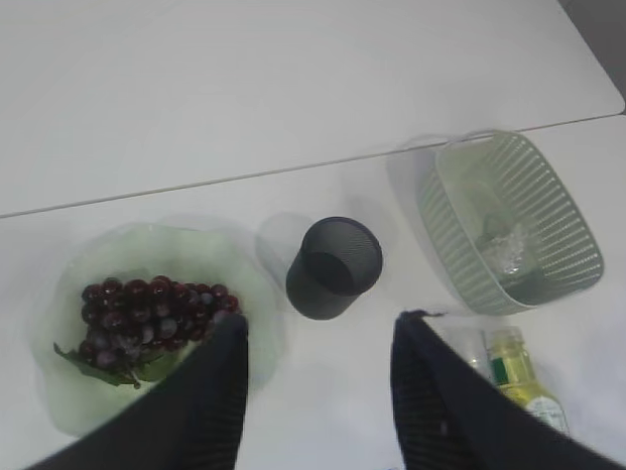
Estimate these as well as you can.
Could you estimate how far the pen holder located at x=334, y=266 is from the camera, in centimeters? 57.8 centimeters
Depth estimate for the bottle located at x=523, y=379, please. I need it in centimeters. 53.6 centimeters
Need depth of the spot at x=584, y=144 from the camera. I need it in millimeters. 761 millimeters
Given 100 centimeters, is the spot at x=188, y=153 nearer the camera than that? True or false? True
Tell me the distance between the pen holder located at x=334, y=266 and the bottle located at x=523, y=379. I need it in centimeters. 23.3 centimeters
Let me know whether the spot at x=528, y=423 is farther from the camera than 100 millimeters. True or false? False
